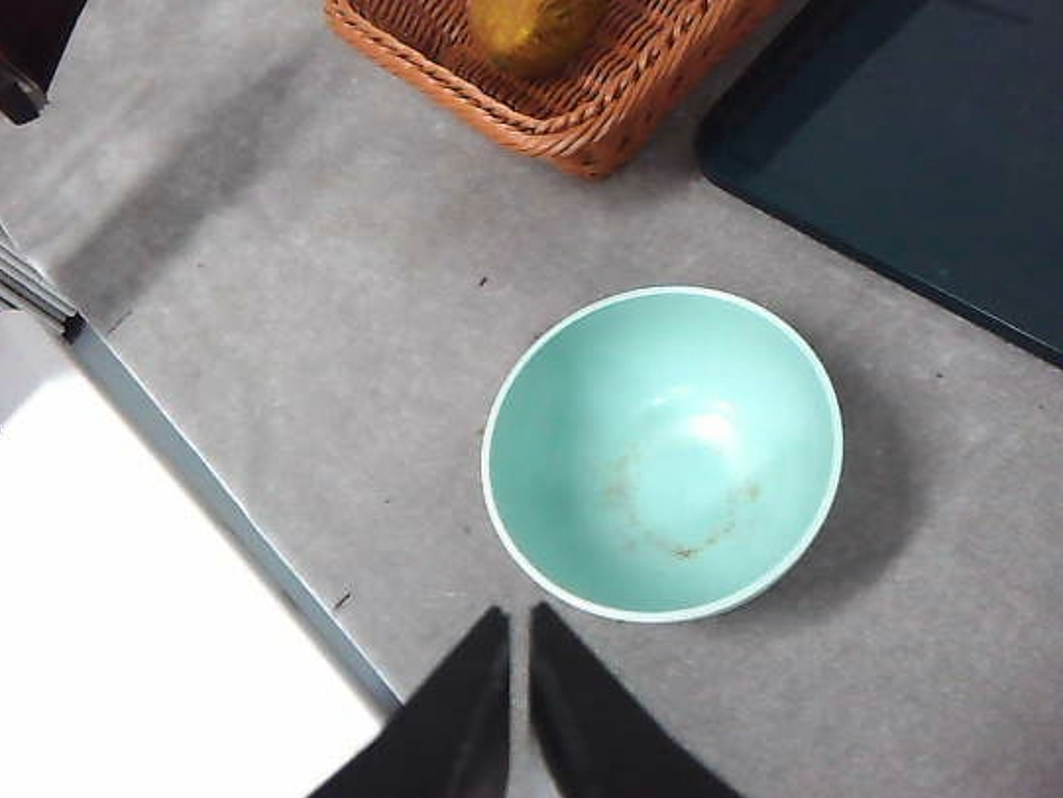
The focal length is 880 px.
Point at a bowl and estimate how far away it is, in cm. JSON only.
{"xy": [665, 456], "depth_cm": 34.7}
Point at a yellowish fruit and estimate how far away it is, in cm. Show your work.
Position in the image: (541, 6)
Edge pixels: (468, 15), (602, 15)
Span in pixels = 602 - 468 = 134 px
True span ~ 6.5 cm
Distance = focal length * true span / span in pixels = 880 * 6.5 / 134 = 42.7 cm
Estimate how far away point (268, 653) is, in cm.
37.2
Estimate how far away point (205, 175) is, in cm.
51.3
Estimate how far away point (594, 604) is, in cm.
28.0
